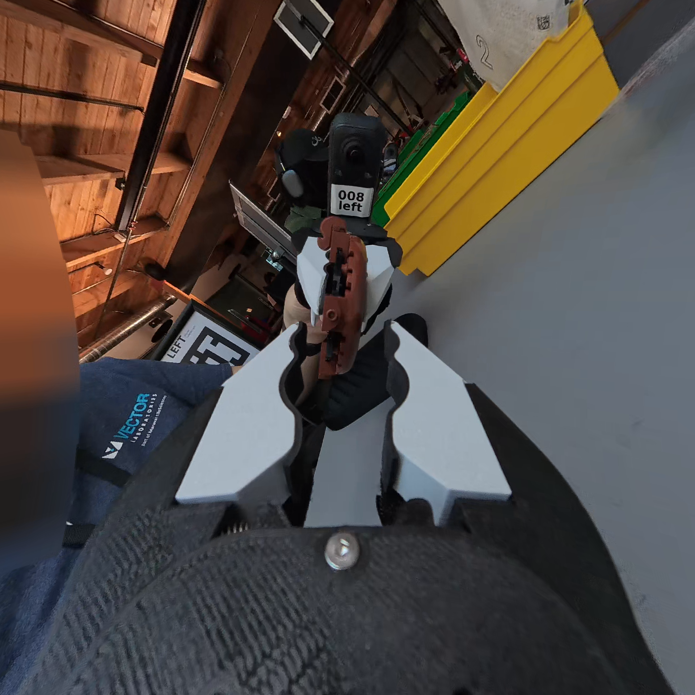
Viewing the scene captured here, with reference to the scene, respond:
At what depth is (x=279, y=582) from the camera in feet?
0.152

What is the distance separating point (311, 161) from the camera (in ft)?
3.705

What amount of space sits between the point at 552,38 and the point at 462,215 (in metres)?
0.166

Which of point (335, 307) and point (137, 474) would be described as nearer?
point (137, 474)

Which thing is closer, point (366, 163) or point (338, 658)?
point (338, 658)

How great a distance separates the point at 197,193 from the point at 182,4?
2.500m

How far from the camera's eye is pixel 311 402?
53.0 centimetres

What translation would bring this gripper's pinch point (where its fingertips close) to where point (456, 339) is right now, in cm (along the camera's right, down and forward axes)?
(10.9, 0.6, 13.4)

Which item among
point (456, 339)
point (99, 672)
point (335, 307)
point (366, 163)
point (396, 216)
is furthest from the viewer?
point (396, 216)

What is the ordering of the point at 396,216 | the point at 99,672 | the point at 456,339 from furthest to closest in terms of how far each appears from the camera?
1. the point at 396,216
2. the point at 456,339
3. the point at 99,672

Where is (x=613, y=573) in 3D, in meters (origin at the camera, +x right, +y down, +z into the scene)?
(0.046, 0.039, 0.051)

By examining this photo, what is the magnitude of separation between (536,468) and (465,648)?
0.041 metres

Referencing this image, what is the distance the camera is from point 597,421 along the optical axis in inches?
5.69

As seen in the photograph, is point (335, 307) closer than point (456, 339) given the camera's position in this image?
Yes

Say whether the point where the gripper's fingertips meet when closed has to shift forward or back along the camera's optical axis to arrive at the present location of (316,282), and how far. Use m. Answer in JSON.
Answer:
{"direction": "forward", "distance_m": 0.030}

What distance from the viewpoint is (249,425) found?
79 millimetres

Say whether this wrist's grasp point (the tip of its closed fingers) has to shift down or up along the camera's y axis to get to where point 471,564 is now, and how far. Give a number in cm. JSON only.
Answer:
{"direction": "down", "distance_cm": 4.9}

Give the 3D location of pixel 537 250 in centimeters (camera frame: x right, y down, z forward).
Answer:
(17.5, -8.9, 26.8)

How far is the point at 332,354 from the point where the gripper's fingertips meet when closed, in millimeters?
20

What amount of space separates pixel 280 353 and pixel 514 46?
0.443 m

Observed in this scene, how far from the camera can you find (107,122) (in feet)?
10.587

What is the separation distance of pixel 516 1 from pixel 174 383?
59.6cm

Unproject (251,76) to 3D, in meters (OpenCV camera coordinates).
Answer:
(-1.342, -3.789, 4.072)

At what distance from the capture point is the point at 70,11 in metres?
2.262

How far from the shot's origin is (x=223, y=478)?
0.066m

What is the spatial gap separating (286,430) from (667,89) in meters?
0.425

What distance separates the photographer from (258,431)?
0.077 meters
